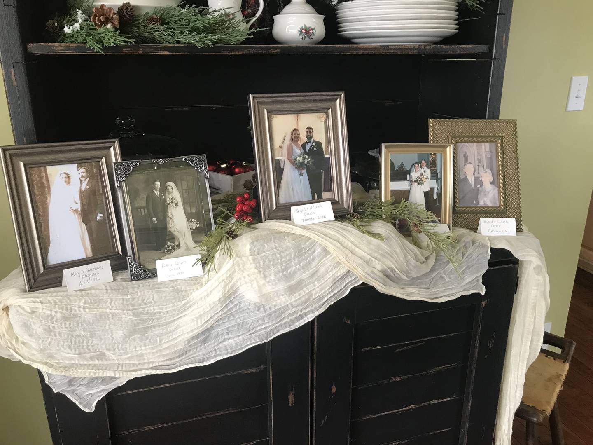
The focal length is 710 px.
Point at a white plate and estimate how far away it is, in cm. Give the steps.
Position in the image: (398, 14)
Edges: (335, 13), (456, 17)
Size in the image = √((456 - 335)² + (17 - 13)²) = 121 px
Actual size ≈ 23.7 cm
Distance from the camera = focal length · actual size / size in the image = 710 · 23.7 / 121 = 139.1 cm
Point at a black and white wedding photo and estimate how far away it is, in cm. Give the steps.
Position in the image: (166, 210)
Edges: (155, 267), (168, 160)
Size in the image = √((168 - 155)² + (267 - 160)²) = 108 px
Actual size ≈ 19.6 cm
Distance from the camera = focal length · actual size / size in the image = 710 · 19.6 / 108 = 128.9 cm
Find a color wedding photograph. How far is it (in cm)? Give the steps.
Position in the image: (300, 156)
Edges: (296, 114), (305, 200)
Size in the image = √((305 - 296)² + (200 - 114)²) = 86 px
Actual size ≈ 16.7 cm
Distance from the camera = focal length · actual size / size in the image = 710 · 16.7 / 86 = 137.9 cm
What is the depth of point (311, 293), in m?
1.29
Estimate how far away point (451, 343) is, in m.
1.48
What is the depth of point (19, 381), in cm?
170.6
